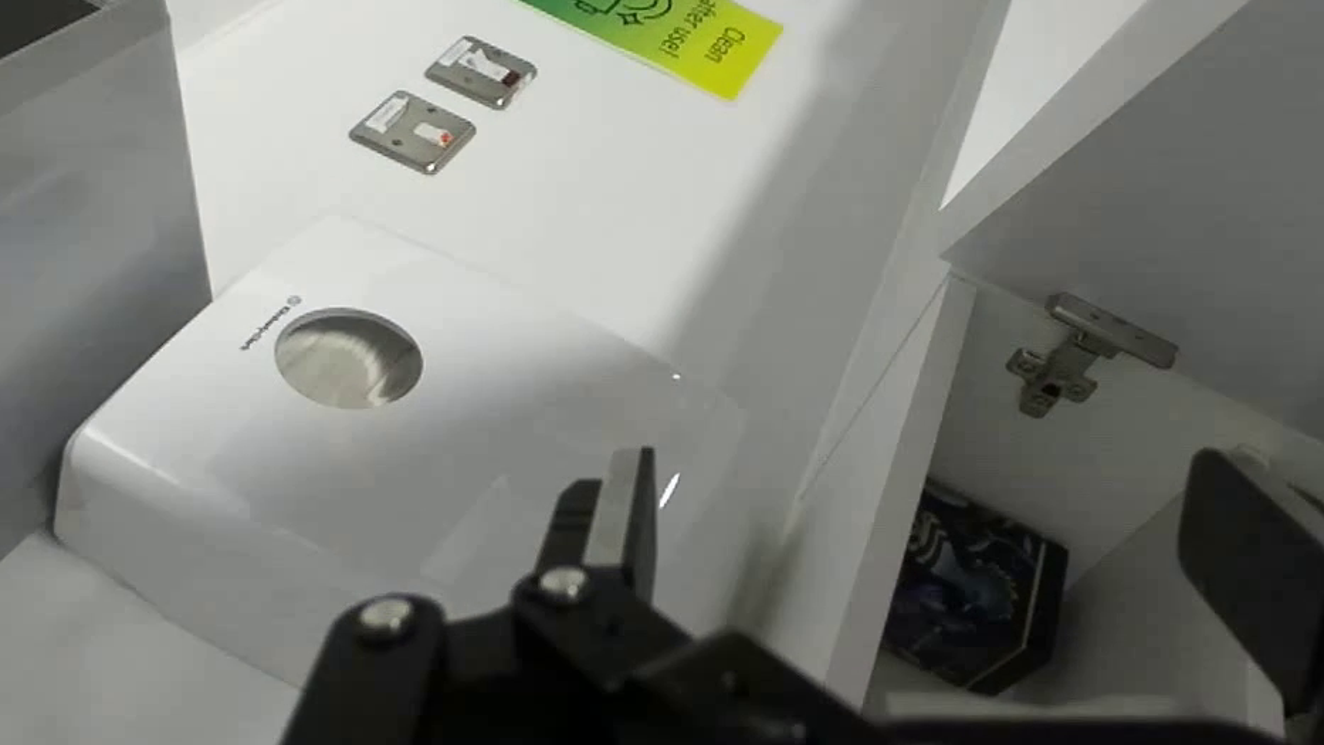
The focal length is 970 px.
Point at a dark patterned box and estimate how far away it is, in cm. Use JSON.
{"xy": [986, 591], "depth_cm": 63.9}
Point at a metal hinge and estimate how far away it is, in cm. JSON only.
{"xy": [1063, 365], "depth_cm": 55.9}
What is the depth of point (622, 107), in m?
1.019
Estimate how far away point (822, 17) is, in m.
1.262
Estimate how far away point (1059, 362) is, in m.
0.558
